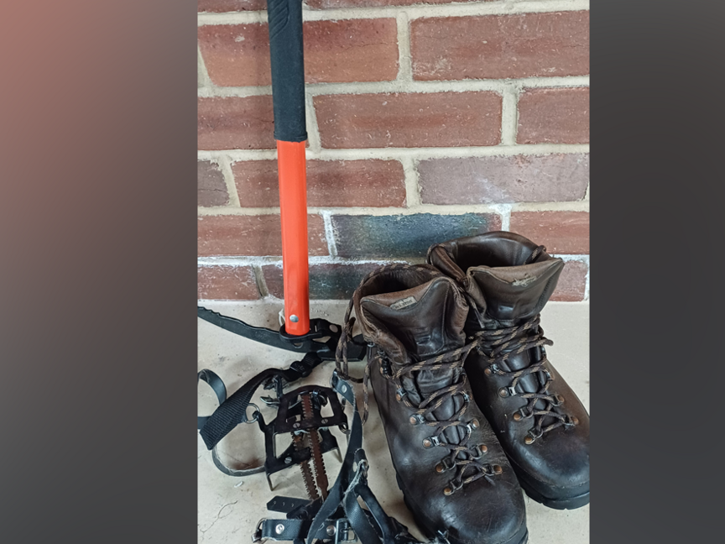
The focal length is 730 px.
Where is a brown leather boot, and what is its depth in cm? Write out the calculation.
Location: (519, 363)
Opposite edges: (482, 233), (565, 509)
Span in pixels = √((565 − 482)² + (509 − 233)²) = 288 px
True span ≈ 29.9 cm
Depth = focal length × true span ÷ span in pixels = 730 × 29.9 ÷ 288 = 75.8 cm
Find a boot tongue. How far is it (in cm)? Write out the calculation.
Location: (425, 337)
Opposite edges: (409, 290), (459, 440)
Span in pixels = √((459 − 409)² + (440 − 290)²) = 158 px
True span ≈ 15.7 cm
Depth = focal length × true span ÷ span in pixels = 730 × 15.7 ÷ 158 = 72.5 cm
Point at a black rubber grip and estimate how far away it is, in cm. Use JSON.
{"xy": [284, 13], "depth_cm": 73.0}
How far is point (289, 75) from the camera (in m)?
0.749
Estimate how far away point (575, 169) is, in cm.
87.6
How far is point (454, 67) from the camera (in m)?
0.818
